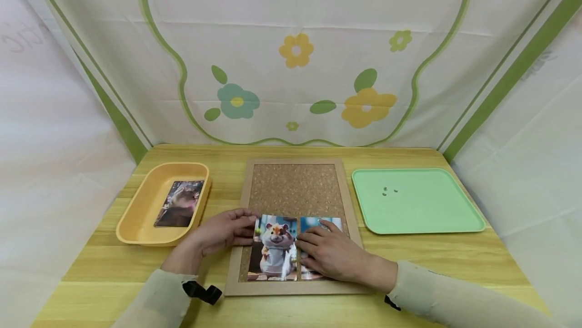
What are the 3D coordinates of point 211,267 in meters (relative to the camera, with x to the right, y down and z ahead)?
(-0.175, 0.249, 0.461)

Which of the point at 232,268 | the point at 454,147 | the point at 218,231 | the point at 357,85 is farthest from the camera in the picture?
the point at 454,147

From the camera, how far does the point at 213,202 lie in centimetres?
57.7

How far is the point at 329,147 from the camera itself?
74.3cm

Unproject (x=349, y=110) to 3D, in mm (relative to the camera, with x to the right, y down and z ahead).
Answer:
(173, -177, 631)

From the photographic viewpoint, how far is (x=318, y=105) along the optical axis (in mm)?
620

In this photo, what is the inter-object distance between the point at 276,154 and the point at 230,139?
169mm

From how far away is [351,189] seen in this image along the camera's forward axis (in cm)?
61.2

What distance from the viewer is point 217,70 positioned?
0.54 meters

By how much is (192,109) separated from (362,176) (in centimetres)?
55.9

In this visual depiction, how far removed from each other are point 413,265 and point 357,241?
14.8 cm

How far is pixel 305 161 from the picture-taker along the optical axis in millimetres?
673

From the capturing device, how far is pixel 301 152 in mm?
710

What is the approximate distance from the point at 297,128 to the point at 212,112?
0.878 feet

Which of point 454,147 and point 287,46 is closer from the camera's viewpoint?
point 287,46

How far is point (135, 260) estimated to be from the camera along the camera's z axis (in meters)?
0.47

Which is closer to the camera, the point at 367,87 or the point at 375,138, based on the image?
the point at 367,87

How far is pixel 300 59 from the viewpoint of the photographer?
509mm

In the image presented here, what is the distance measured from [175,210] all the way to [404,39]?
723mm

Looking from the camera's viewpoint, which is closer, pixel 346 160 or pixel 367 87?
pixel 367 87

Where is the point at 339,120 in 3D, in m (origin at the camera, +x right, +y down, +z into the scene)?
(0.150, -0.151, 0.660)

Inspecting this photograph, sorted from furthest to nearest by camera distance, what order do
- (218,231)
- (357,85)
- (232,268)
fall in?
(357,85) → (232,268) → (218,231)

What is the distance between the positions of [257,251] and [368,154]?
0.49 m
